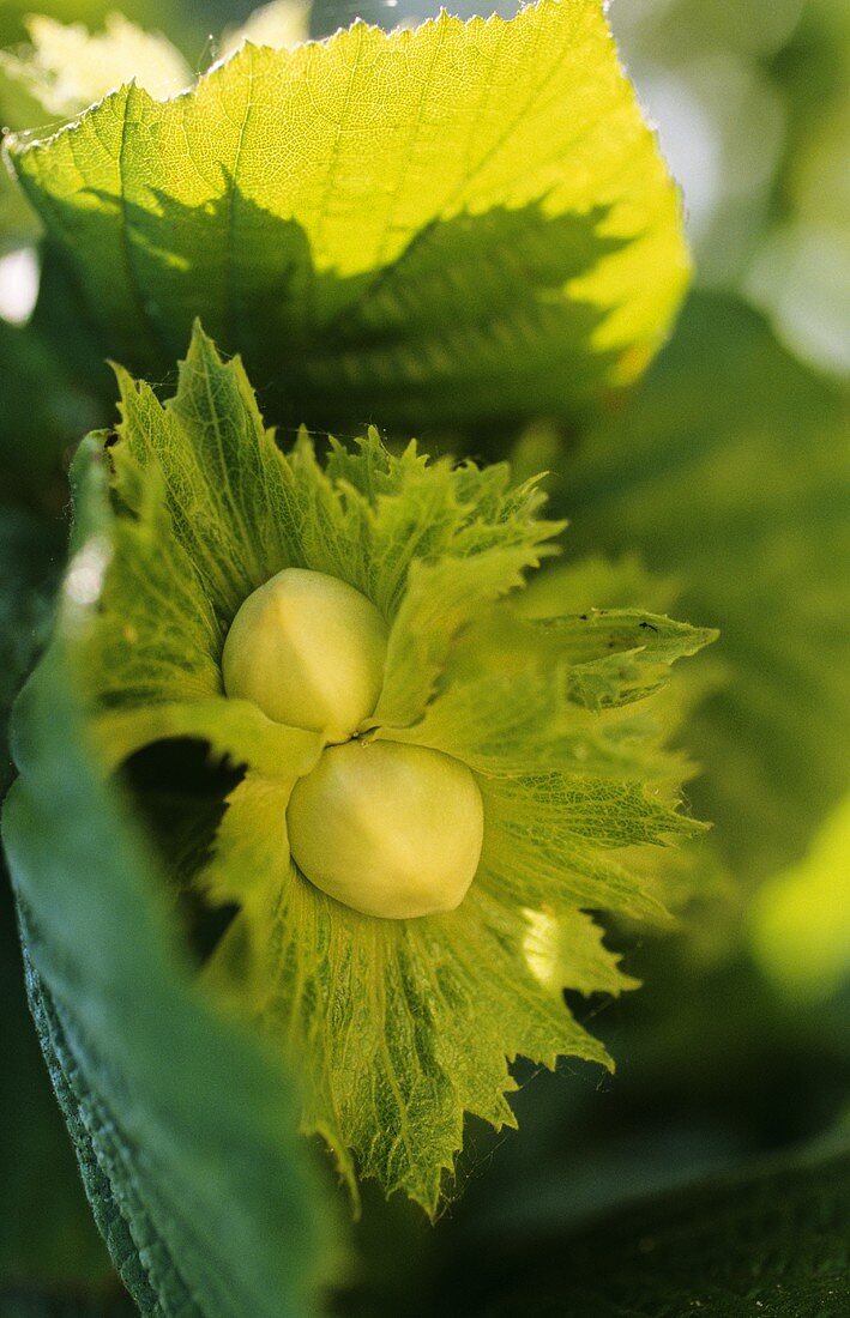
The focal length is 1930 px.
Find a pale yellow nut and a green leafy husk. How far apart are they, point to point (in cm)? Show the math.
Pale yellow nut: at (389, 828), depth ≈ 15.5 cm
Green leafy husk: at (439, 690), depth ≈ 15.9 cm
Difference across the image ≈ 1.2 cm
Depth difference = 15.9 − 15.5 = 0.4 cm
Total distance = √(difference across the image² + depth difference²) = √(1.2² + 0.4²) = 1.3 cm
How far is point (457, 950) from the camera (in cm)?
16.7
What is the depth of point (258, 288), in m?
0.18
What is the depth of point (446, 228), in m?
0.19
